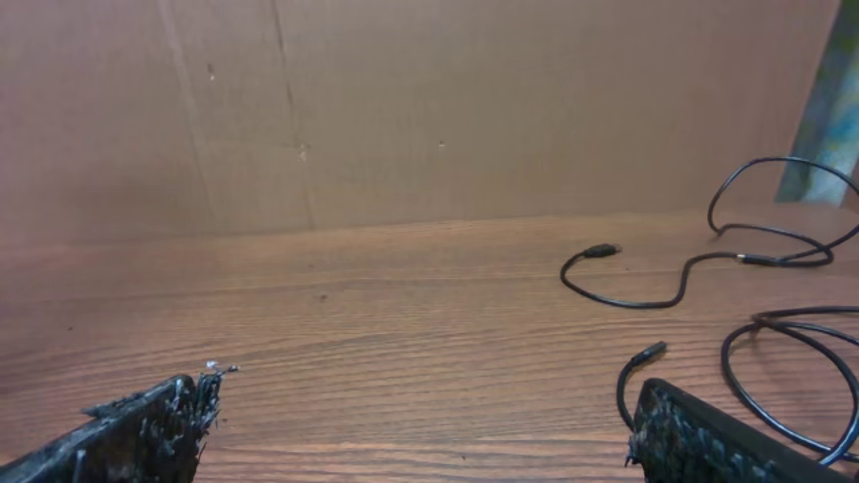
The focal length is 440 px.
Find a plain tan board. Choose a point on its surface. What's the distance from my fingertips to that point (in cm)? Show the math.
Where the fingertips would meet: pixel (424, 399), depth ≈ 9.5 cm
Plain tan board: pixel (490, 108), depth ≈ 56.6 cm
Forward = object depth - fingertip depth = 56.6 - 9.5 = 47.1 cm
Right of the fingertips ≈ 8.5 cm
Down from the fingertips ≈ -20.6 cm
Distance = √(forward² + right² + down²) = √(47.1² + 8.5² + (-20.6)²) = 52.1 cm
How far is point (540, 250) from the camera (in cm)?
53.4
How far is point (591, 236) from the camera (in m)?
0.554
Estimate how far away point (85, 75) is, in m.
0.562
